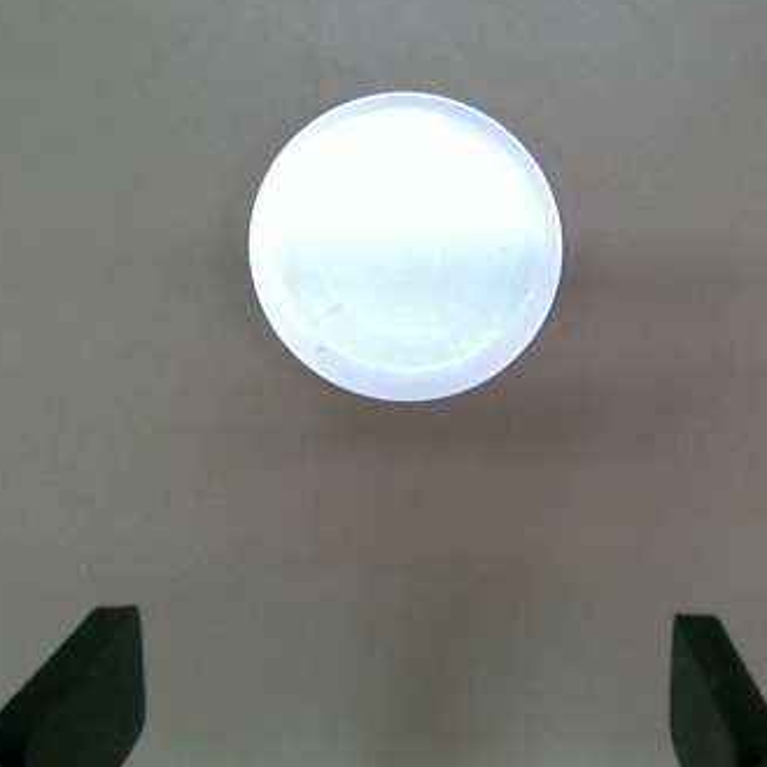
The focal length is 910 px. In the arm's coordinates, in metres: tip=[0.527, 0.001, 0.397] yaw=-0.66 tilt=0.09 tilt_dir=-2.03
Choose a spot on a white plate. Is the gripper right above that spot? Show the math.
White plate: pixel (404, 245)
Spot straight below the gripper: (438, 275)
Gap right in the picture ≈ -0.021 m
Gap up in the picture ≈ 0.018 m
Picture right, in the arm's axes = (cos(yaw), sin(yaw)) = (cos(-0.66), sin(-0.66)) = (0.790, -0.613)
Picture up, in the arm's axes = (-sin(yaw), cos(yaw)) = (0.613, 0.790)
Move = gap right × picture right + gap up × picture up = -0.021 × (0.790, -0.613) + 0.018 × (0.613, 0.790) = (-0.006, 0.027) m
Target = tip + move = (0.527, 0.001) + (-0.006, 0.027) = (0.521, 0.028) m
Distance to move = √((-0.006)² + 0.027²) = 0.028 m
Lined up (within 0.02 m)? 0.028 ≥ 0.02, so no
